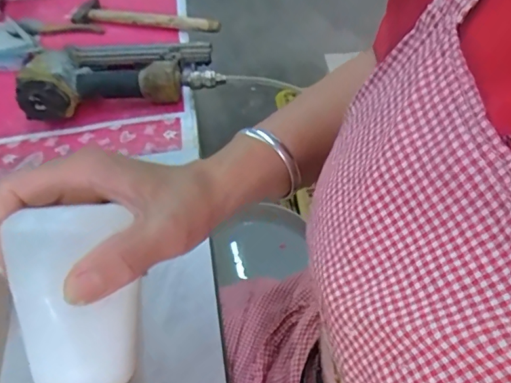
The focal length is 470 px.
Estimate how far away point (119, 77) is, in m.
0.603
